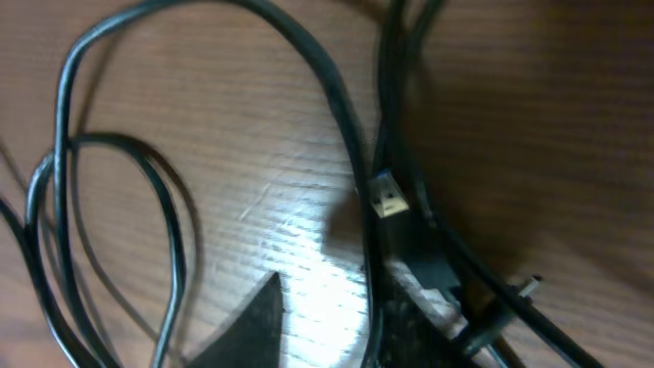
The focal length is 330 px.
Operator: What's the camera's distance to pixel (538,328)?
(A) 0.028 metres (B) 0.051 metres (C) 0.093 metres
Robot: C
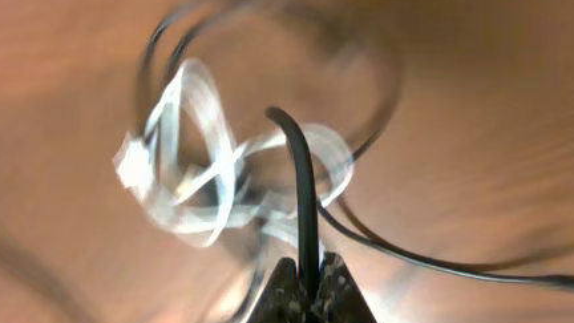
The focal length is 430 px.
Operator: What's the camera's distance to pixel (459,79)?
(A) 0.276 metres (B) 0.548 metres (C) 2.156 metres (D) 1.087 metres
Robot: A
